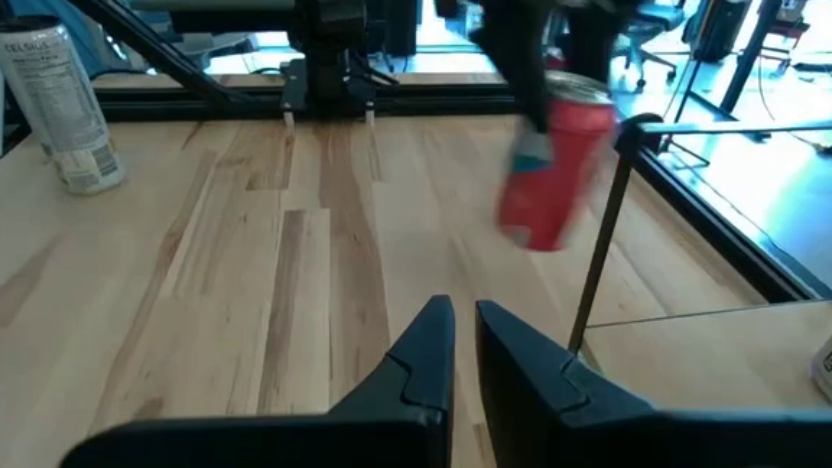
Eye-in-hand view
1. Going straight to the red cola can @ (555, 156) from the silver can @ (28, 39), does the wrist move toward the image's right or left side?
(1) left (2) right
(2) right
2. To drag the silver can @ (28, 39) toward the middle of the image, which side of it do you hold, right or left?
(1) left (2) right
(2) right
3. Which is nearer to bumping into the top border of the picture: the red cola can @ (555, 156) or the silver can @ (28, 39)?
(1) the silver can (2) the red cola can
(1) the silver can
